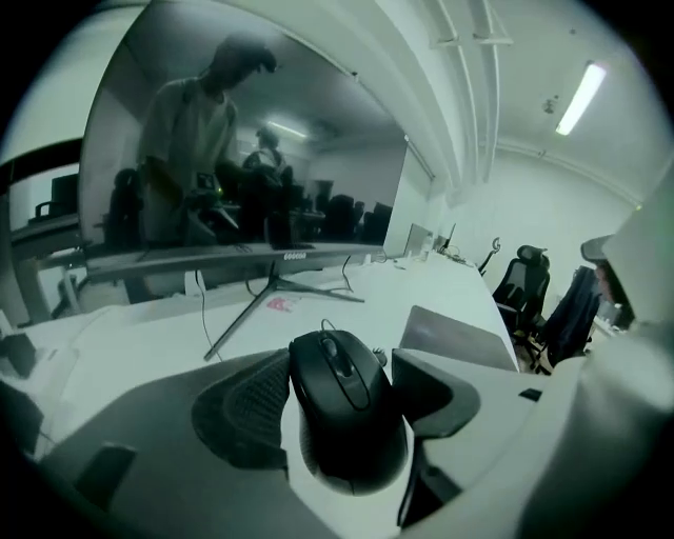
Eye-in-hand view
[request] From the camera, how far is the spot at pixel (304, 385), in cm? Digits only.
[reply] 8.9
[request] Tell me the distance between the spot at pixel (388, 199) and the spot at pixel (294, 295). In cm, please. Digits only.
[reply] 35.0
[request] Where in the image can you see a black computer mouse?
[reply] (347, 405)
